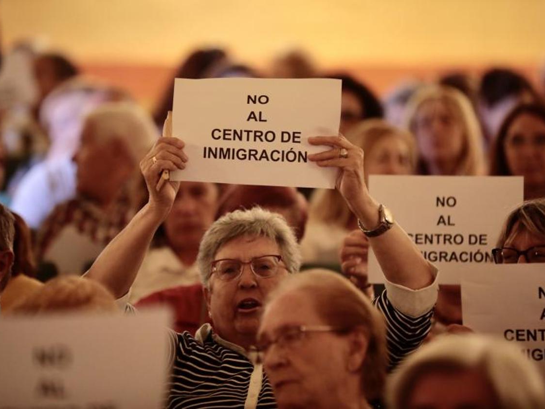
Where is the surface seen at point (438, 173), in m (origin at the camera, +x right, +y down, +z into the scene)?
(0.93, -0.17, 12.30)

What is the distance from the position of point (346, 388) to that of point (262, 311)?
949 millimetres

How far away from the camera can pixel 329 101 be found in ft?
22.4

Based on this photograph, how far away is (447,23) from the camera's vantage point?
2175 cm

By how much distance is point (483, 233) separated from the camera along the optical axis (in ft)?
25.9

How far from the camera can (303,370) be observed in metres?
5.57

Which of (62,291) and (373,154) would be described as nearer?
(62,291)

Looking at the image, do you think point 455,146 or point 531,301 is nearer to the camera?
point 531,301

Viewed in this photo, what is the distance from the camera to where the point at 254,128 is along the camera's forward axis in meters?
6.94

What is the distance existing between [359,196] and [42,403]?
6.07 feet

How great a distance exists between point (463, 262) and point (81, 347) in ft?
10.4

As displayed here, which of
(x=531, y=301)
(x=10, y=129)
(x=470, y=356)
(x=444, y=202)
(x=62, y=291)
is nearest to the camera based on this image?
(x=470, y=356)

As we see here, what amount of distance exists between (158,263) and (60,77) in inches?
312

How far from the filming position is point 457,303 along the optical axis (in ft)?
26.7

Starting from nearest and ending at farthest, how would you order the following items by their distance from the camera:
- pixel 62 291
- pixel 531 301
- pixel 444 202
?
pixel 62 291, pixel 531 301, pixel 444 202

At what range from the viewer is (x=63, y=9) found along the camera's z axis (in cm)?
2208

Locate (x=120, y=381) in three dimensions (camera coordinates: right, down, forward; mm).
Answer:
(-339, 394, 4910)

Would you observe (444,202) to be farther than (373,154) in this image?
No

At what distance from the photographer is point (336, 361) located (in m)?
5.62

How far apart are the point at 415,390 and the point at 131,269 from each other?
220cm

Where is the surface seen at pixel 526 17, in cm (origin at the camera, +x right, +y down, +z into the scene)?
(250, -184, 2164)

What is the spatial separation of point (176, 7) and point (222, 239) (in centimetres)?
1510

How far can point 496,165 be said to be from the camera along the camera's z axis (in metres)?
10.8
